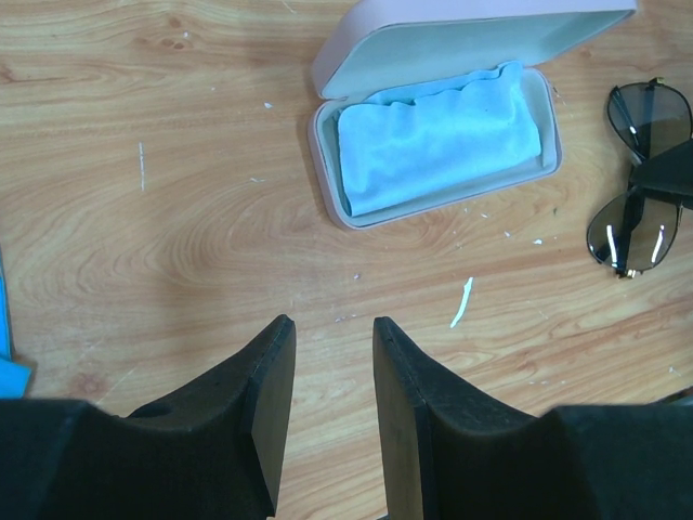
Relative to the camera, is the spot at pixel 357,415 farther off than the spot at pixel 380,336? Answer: Yes
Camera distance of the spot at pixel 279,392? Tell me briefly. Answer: Depth: 10.8 centimeters.
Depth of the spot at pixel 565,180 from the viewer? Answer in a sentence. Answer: The camera is 32.3 centimeters from the spot at pixel 565,180.
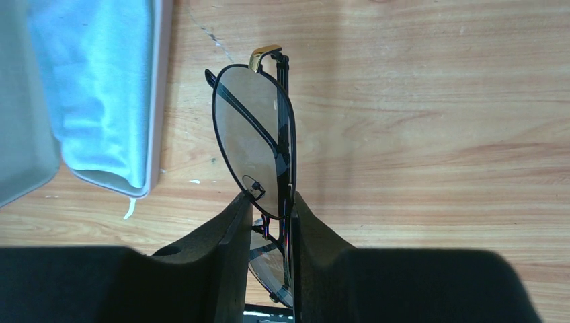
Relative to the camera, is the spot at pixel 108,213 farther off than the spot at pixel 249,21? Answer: Yes
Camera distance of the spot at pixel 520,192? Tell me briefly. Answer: Depth: 18.0 centimeters.
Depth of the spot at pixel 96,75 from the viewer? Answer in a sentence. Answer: The camera is 18.3 centimeters from the spot at pixel 96,75.
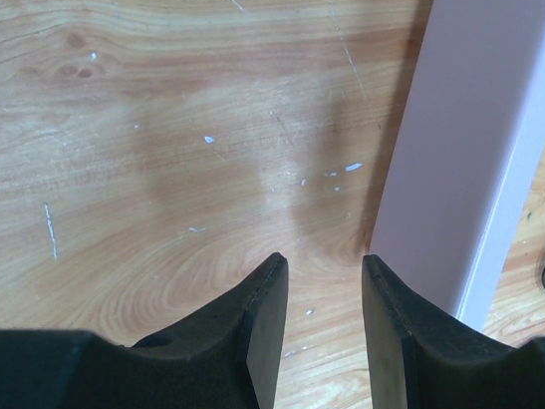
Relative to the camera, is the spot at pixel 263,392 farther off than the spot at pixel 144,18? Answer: No
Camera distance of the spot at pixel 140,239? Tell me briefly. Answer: Depth: 18.9 centimeters.
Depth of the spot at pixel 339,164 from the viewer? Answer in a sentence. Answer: The camera is 20.5 centimeters from the spot at pixel 339,164.
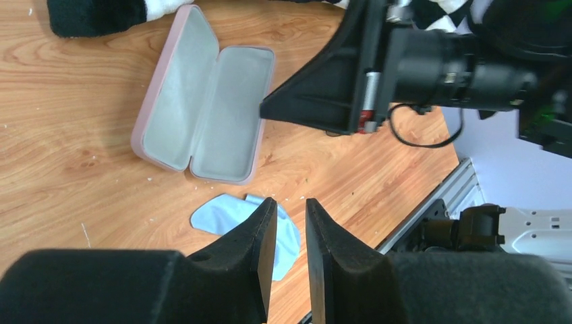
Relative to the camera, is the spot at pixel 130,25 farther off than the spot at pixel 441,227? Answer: No
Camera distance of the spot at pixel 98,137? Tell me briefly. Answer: Depth: 26.8 centimeters.
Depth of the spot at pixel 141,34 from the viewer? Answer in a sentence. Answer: The camera is 30.4 centimeters from the spot at pixel 141,34.
